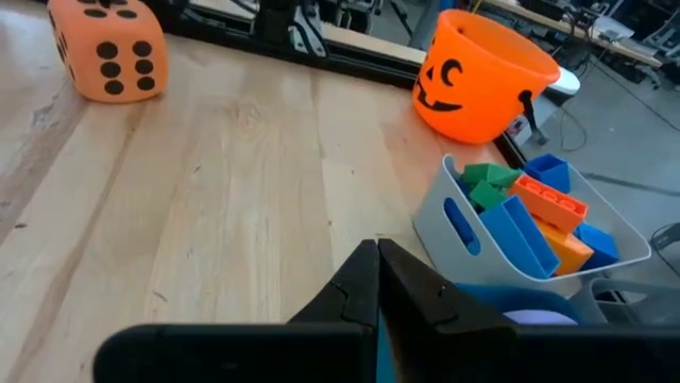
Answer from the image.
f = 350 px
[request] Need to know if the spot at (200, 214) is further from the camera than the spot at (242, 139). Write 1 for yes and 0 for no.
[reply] 0
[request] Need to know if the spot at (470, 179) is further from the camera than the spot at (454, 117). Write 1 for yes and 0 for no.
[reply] 0
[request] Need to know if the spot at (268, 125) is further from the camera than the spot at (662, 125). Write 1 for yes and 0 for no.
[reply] 0
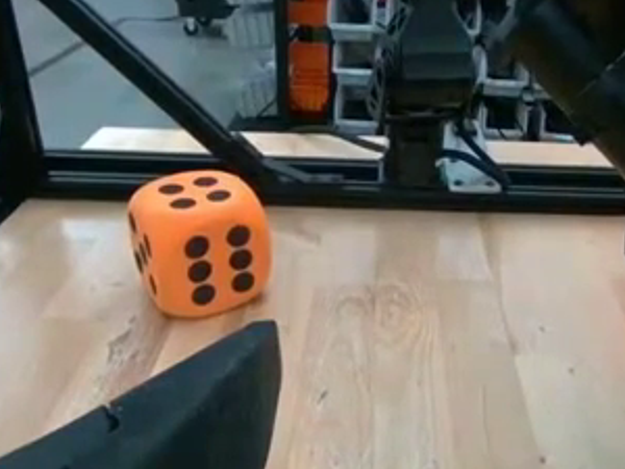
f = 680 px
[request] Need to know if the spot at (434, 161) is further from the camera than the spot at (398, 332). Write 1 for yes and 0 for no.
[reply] 1
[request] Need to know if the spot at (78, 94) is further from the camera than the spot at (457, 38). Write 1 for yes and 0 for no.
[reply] 1
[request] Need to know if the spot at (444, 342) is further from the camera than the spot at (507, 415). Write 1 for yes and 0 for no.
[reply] 1
